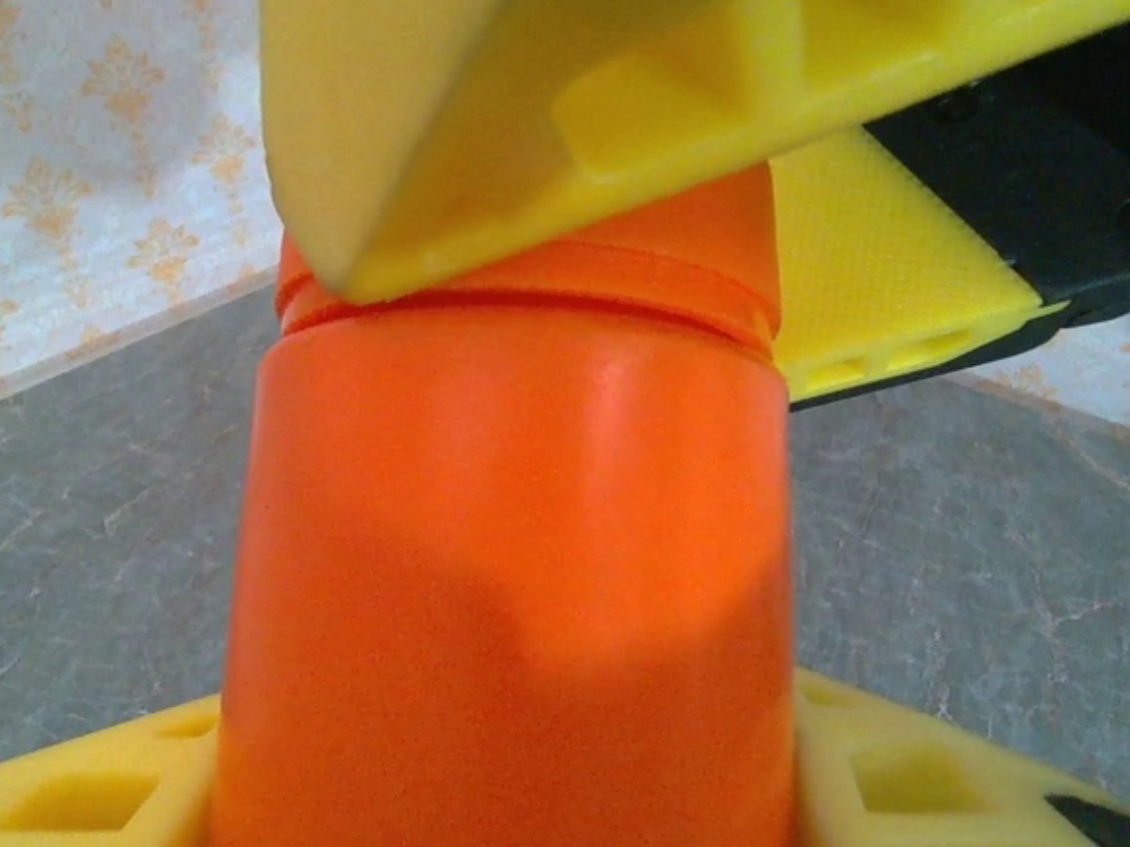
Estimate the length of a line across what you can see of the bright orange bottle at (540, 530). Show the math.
Real span ≈ 4.5 cm
Endpoints: (242, 530), (787, 530)
Span in the image = 787 − 242 = 545 px
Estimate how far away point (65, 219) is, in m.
0.53
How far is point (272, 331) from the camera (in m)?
0.58
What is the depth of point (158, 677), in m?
0.34
